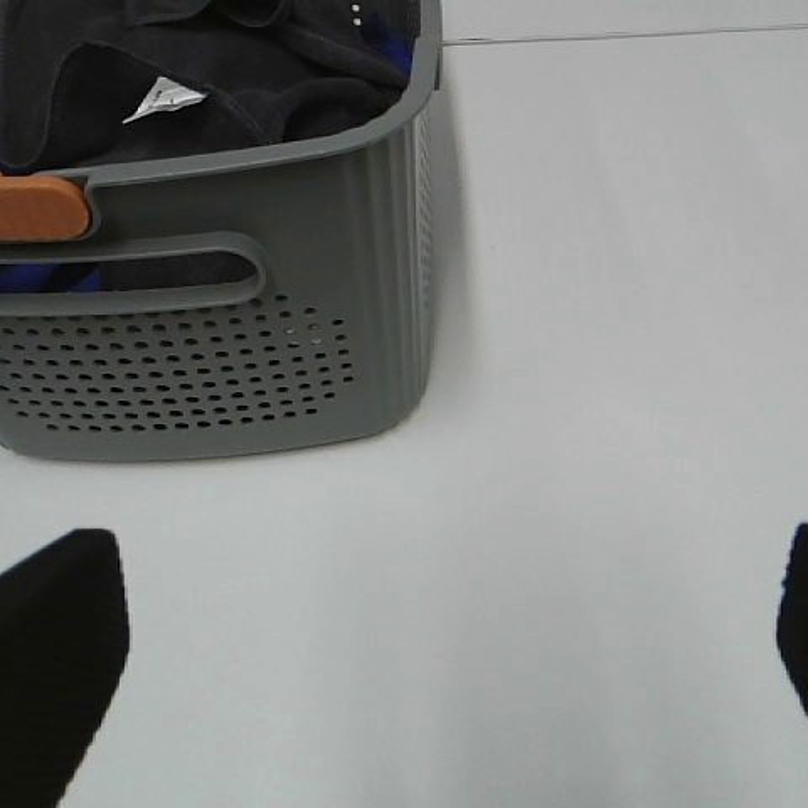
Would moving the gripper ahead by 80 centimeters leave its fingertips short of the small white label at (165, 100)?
No
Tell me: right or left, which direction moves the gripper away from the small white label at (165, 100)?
Right
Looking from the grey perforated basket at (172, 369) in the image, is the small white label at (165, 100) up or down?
Up
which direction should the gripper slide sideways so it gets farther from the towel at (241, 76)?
Right
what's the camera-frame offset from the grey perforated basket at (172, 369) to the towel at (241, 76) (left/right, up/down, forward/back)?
0.4 centimeters to the right; 16.4 centimeters up; 10.5 centimeters forward
